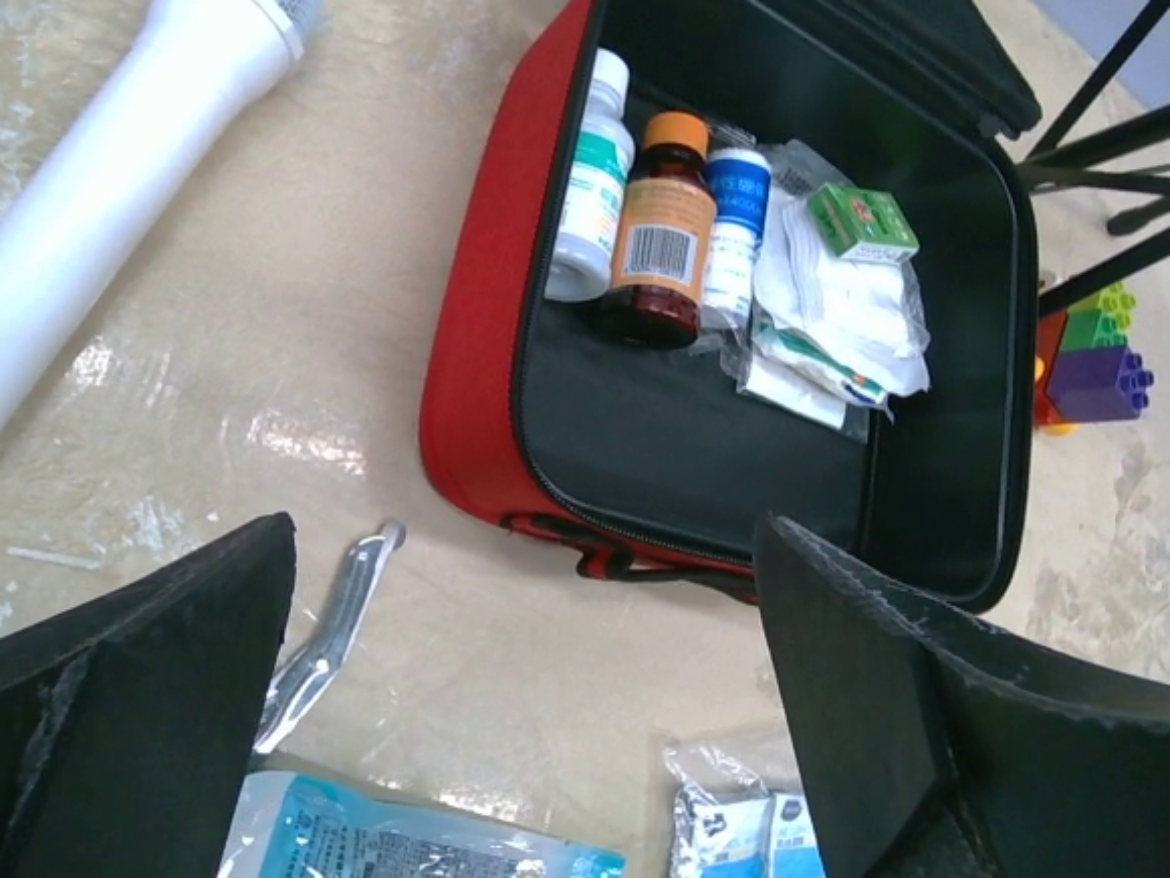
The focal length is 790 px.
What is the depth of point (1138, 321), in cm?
58.7
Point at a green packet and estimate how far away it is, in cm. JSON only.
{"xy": [864, 227], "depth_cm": 36.6}
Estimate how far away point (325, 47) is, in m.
0.309
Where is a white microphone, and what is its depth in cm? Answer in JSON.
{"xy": [232, 19], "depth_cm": 25.1}
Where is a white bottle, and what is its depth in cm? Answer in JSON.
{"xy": [604, 146], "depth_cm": 30.4}
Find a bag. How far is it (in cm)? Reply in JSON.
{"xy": [626, 455], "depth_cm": 34.6}
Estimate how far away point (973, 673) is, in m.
0.076
